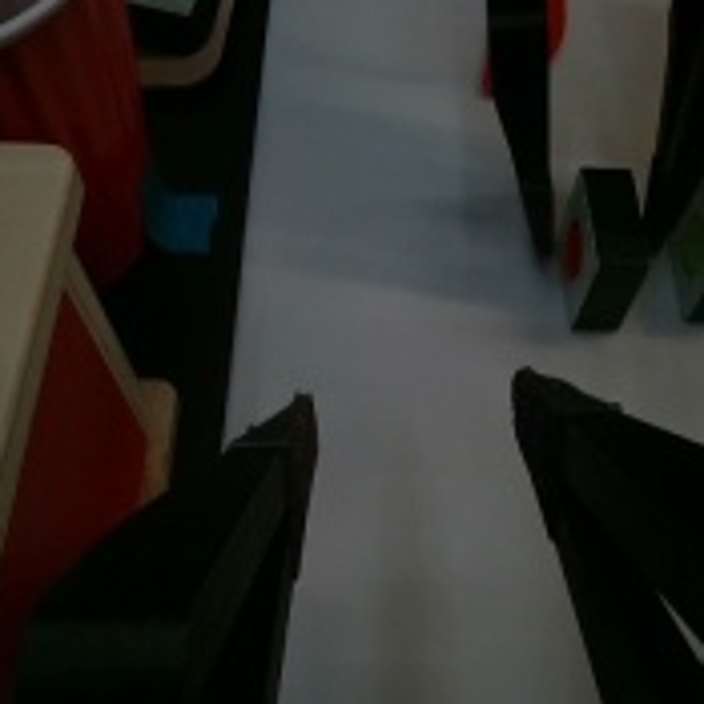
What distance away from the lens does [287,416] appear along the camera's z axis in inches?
5.10

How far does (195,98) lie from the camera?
29.9 cm

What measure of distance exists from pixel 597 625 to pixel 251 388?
0.519ft

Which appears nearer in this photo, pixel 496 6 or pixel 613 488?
pixel 613 488

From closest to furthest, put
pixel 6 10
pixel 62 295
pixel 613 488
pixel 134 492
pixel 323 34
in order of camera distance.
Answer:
pixel 613 488 < pixel 62 295 < pixel 134 492 < pixel 6 10 < pixel 323 34

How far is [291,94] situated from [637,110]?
0.552 feet

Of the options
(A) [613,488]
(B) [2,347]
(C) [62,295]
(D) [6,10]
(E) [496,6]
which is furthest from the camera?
(D) [6,10]

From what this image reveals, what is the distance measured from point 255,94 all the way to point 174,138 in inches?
1.62

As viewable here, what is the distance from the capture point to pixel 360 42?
30.9 cm

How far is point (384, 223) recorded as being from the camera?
0.877 feet

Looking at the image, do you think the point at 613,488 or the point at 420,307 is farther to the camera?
the point at 420,307

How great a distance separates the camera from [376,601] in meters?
0.211

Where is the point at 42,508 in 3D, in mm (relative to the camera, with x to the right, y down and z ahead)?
(-73, 28, 153)

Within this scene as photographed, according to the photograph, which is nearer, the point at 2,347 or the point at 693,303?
the point at 2,347

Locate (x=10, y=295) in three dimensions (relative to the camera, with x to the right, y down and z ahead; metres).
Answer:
(-0.073, -0.009, 0.137)

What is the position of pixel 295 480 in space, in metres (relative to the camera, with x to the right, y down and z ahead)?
(-0.011, 0.019, 0.126)

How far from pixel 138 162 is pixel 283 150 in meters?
0.066

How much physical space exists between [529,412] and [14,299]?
11.2 centimetres

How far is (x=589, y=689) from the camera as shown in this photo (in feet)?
0.650

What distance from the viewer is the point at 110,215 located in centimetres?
23.7

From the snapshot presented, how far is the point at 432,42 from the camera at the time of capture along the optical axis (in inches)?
12.14

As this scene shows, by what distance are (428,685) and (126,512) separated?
0.107 m

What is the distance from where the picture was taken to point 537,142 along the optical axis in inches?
8.17
